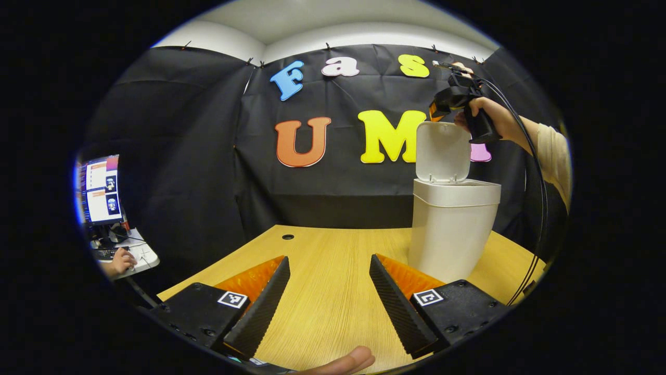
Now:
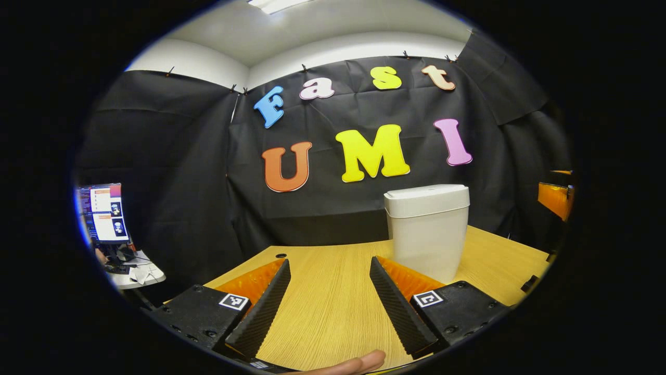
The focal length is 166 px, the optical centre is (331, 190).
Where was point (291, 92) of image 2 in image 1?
[312, 68]
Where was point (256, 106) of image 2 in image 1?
[272, 78]
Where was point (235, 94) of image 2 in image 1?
[251, 66]
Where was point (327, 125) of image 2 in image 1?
[349, 103]
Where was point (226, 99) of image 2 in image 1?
[241, 71]
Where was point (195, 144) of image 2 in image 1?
[204, 112]
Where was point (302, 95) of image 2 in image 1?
[324, 71]
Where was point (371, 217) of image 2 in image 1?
[388, 202]
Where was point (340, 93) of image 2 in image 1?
[365, 73]
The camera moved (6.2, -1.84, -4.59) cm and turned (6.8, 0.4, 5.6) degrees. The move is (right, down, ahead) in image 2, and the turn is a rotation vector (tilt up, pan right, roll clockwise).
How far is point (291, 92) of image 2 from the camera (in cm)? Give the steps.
Match in image 1: (312, 68)
Lens distortion: too large to triangulate
Depth by eye ≈ 83.3 cm
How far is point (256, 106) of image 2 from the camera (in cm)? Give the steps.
Match in image 1: (272, 78)
Lens distortion: too large to triangulate
Depth by eye ≈ 84.5 cm
